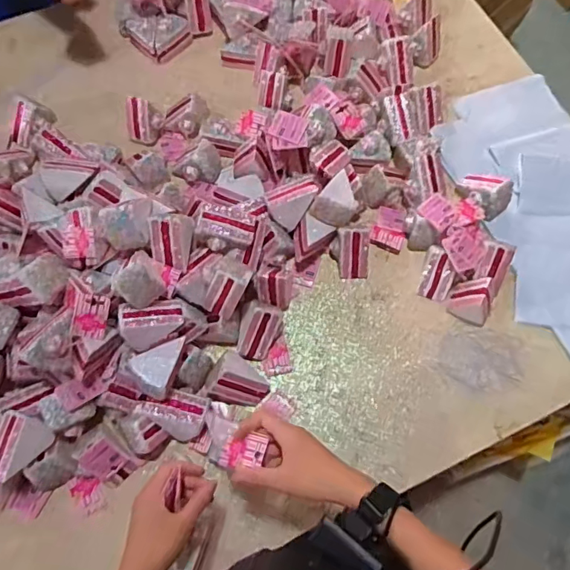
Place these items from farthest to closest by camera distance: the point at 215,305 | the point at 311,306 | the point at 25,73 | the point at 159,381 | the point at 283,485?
the point at 25,73, the point at 311,306, the point at 215,305, the point at 159,381, the point at 283,485

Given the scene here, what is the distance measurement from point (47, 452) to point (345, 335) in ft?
1.556

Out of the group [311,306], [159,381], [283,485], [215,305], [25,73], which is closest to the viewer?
[283,485]

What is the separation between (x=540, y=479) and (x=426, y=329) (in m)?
0.876

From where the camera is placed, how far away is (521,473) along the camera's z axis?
52.75 inches

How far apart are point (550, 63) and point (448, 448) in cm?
188.0

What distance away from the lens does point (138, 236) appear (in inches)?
26.42

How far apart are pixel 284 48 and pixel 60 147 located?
17.45 inches

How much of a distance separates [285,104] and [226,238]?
1.093 ft

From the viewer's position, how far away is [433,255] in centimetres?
78.4

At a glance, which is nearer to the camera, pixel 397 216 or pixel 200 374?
pixel 200 374

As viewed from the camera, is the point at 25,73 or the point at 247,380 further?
the point at 25,73

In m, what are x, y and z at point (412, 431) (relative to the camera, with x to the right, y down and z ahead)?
(0.196, 0.226, 0.739)

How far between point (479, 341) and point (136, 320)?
0.543 meters

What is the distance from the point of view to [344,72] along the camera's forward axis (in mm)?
934

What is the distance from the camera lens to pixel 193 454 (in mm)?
716

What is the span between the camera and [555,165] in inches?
33.87

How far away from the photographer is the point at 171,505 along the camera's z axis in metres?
0.502

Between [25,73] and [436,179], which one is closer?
[436,179]

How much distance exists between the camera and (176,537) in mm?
488

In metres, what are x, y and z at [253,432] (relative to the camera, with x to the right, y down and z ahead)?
(-0.035, 0.168, 0.547)

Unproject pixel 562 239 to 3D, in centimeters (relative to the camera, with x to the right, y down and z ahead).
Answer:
(47.7, -7.8, 82.5)

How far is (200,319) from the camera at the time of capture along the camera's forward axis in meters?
0.718
